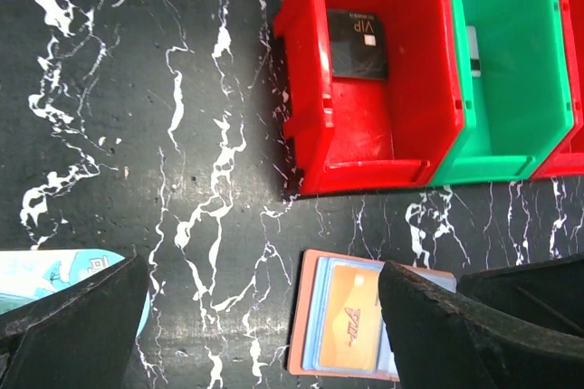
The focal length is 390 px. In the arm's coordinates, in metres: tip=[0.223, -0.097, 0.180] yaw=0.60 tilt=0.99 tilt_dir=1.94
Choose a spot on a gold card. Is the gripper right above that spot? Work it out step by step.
Gold card: pixel (354, 317)
Going straight down, the gripper lands at: (193, 258)
Gap right in the image ≈ 0.136 m
Gap up in the image ≈ -0.052 m
Image right, in the arm's axes = (cos(yaw), sin(yaw)) = (cos(0.60), sin(0.60)) = (0.825, 0.565)
Image up, in the arm's axes = (-sin(yaw), cos(yaw)) = (-0.565, 0.825)
Move = gap right × image right + gap up × image up = 0.136 × (0.825, 0.565) + (-0.052) × (-0.565, 0.825) = (0.142, 0.034) m
New position = tip + move = (0.223, -0.097) + (0.142, 0.034) = (0.365, -0.063) m
Distance to move = √(0.142² + 0.034²) = 0.146 m
Lined up (within 0.02 m)? 0.146 ≥ 0.02, so no
